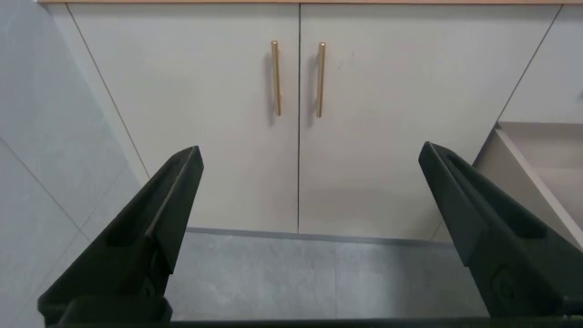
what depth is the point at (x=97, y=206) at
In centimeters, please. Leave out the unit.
65.6

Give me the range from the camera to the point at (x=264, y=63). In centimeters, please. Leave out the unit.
54.8

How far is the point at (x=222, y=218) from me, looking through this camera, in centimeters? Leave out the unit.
89.7

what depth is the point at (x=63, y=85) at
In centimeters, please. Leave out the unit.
55.3

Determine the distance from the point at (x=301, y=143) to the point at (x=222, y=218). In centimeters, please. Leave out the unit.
37.9

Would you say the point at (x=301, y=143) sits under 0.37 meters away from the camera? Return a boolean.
False

